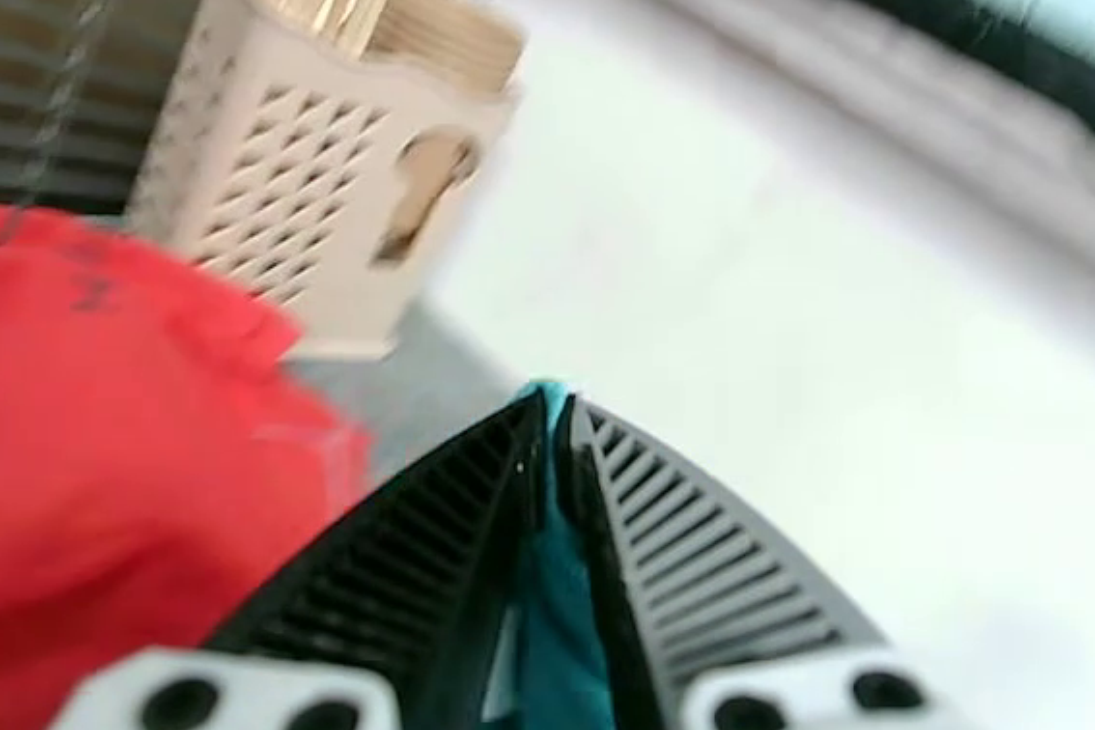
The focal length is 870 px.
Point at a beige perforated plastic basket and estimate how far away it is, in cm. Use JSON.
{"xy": [306, 172], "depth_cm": 39.9}
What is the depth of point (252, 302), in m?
0.380
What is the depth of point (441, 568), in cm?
9.4
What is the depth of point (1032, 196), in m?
0.426
